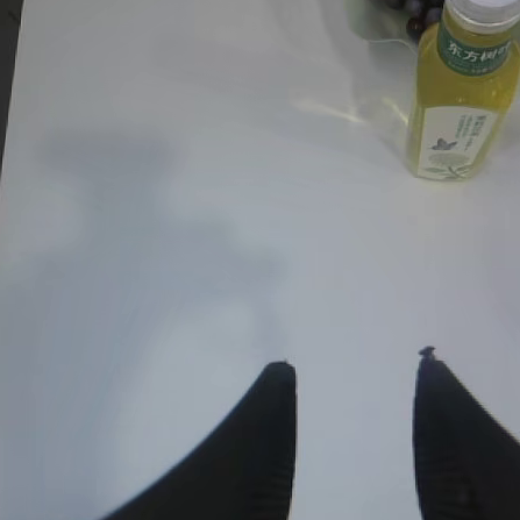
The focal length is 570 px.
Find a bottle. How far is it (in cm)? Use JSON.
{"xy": [468, 52], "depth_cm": 30.4}
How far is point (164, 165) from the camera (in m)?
0.479
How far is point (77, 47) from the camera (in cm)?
51.0
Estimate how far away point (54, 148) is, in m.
0.487
